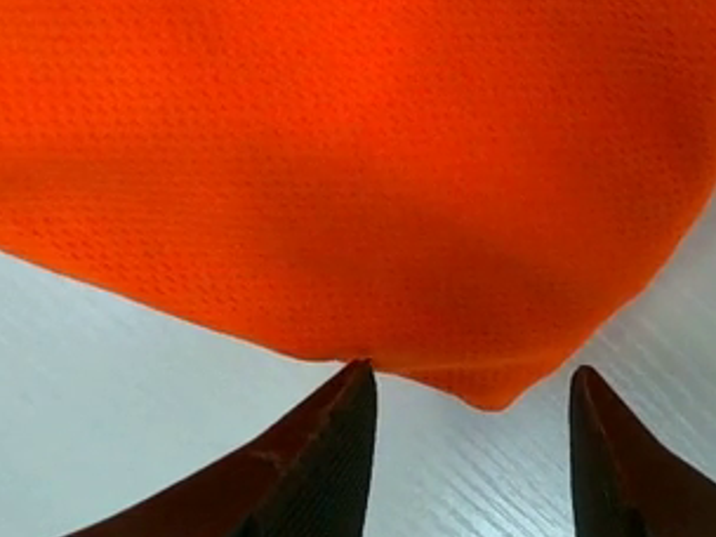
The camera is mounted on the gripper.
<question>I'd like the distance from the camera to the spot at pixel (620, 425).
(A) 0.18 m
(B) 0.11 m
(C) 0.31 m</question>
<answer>(B)</answer>
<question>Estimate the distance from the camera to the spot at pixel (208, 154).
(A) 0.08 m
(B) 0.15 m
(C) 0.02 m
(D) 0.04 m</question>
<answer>(B)</answer>
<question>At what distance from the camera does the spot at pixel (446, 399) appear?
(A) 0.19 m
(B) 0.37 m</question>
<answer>(A)</answer>
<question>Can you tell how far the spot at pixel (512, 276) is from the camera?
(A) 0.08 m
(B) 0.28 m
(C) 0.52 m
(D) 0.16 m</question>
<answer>(D)</answer>
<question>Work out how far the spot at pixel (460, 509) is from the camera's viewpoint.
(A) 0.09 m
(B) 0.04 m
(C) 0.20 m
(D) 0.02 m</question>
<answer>(C)</answer>
